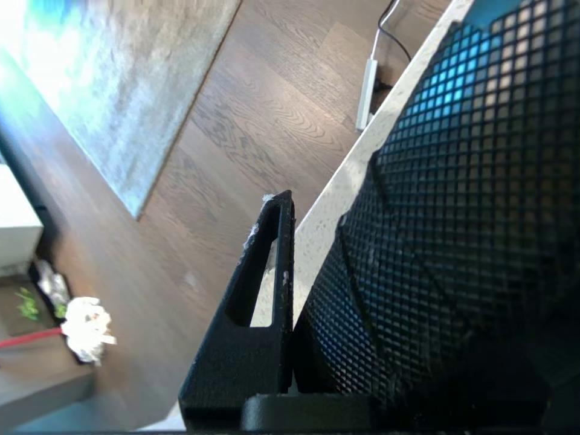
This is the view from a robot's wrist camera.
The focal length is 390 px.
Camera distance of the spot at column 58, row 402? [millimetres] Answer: 2199 mm.
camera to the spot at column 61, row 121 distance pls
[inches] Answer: 95.0 in.
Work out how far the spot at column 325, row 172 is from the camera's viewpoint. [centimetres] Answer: 137.9 cm.
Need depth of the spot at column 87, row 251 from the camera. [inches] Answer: 91.0 in.
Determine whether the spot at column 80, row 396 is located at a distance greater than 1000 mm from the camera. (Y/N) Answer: Y.
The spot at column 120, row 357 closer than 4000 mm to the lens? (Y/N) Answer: Y.
